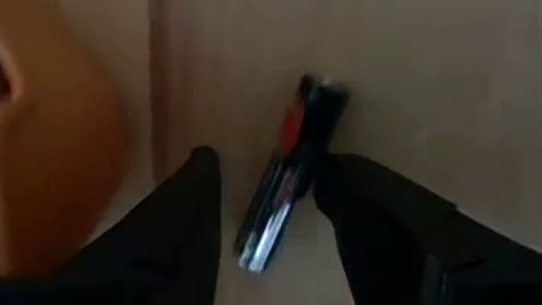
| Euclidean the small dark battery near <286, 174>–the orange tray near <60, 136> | 4.8 centimetres |
